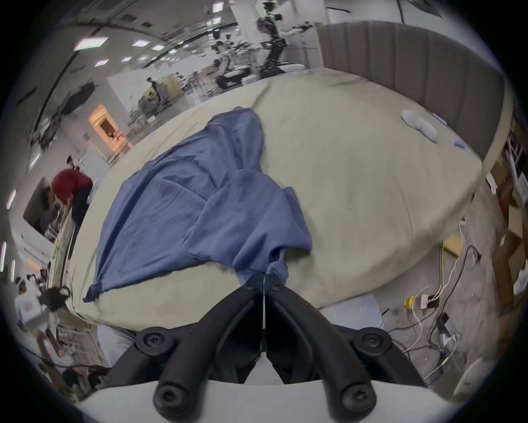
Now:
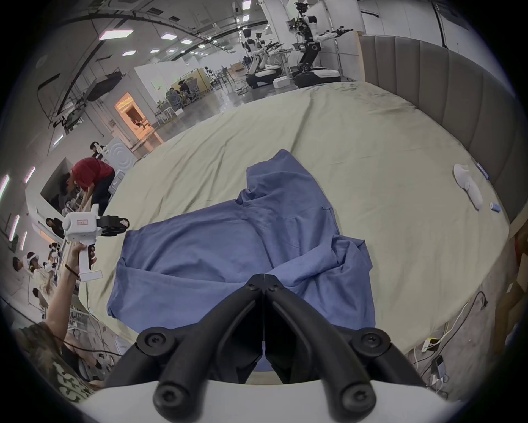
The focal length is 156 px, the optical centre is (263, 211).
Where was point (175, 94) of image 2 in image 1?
[147, 101]
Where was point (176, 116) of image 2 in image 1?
[149, 124]
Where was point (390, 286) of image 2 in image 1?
[343, 198]
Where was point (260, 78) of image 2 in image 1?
[229, 78]
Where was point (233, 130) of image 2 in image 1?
[198, 118]
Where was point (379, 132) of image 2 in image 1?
[326, 97]
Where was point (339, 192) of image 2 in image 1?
[283, 138]
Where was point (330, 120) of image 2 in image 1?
[282, 95]
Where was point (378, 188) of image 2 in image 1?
[321, 130]
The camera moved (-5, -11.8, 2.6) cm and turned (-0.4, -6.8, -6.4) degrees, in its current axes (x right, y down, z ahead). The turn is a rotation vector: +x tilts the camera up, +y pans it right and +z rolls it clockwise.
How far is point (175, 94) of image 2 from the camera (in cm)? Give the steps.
In image 1: (147, 101)
Lens distortion: too large to triangulate
Depth by eye ≈ 439.7 cm
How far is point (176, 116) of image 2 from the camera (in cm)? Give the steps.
In image 1: (149, 124)
Lens distortion: too large to triangulate
Depth by eye ≈ 452.3 cm
